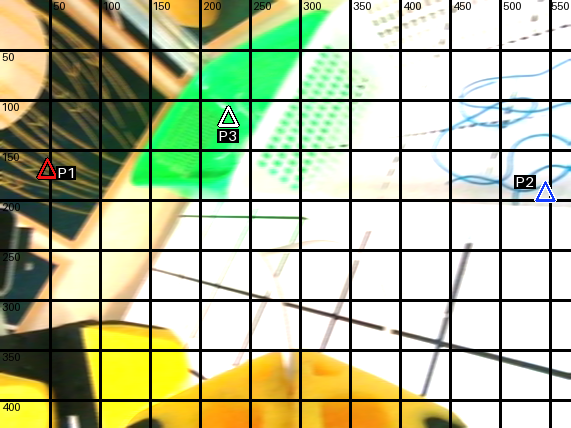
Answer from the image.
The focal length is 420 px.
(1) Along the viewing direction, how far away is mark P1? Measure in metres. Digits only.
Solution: 0.657
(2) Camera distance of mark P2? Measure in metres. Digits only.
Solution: 0.297
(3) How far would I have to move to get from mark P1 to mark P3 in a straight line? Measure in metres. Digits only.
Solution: 0.315
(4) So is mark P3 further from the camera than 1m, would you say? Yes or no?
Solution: No
